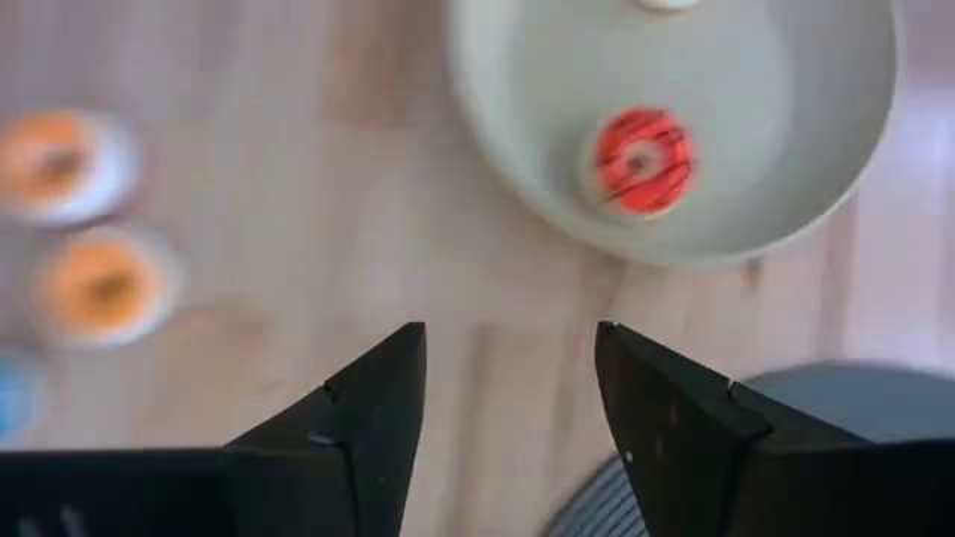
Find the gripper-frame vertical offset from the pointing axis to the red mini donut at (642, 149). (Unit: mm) 31 up
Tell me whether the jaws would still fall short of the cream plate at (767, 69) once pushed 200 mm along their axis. no
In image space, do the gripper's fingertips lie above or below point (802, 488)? above
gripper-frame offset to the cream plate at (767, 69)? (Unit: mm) 123 right / 63 up / 144 forward
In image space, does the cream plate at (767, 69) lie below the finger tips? no
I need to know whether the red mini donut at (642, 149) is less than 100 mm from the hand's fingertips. no
